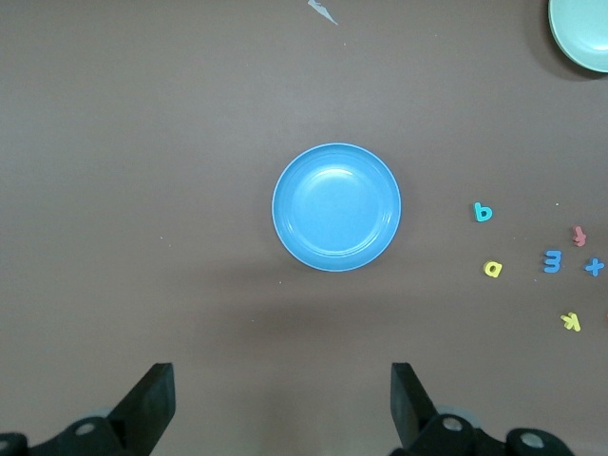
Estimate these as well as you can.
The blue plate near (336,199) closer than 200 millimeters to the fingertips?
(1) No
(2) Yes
(1) No

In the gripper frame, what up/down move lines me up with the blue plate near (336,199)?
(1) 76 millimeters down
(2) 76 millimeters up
(2) 76 millimeters up

